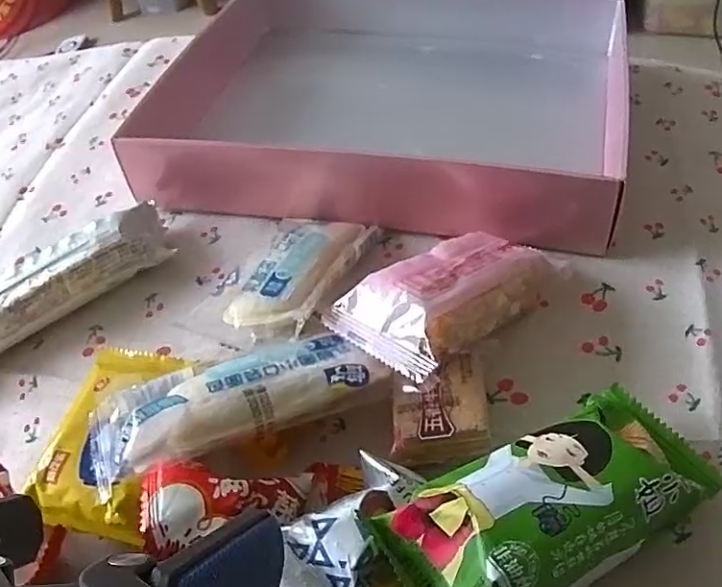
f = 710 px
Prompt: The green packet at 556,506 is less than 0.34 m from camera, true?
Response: Yes.

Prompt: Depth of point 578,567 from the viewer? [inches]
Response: 7.2 in.

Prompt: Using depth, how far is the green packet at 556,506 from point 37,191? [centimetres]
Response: 36.0 cm.

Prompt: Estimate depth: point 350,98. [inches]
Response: 16.6 in.

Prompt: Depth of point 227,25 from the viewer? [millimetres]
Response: 433 mm.

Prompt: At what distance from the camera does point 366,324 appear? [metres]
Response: 0.263 m.

